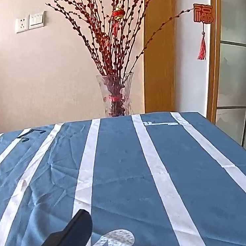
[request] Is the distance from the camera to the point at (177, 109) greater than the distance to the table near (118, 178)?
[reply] yep
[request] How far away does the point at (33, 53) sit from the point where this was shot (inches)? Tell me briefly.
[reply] The estimated depth of the point at (33, 53) from the camera is 37.6 in.
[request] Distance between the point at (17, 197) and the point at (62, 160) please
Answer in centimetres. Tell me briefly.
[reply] The point at (17, 197) and the point at (62, 160) sit about 13.5 cm from each other.
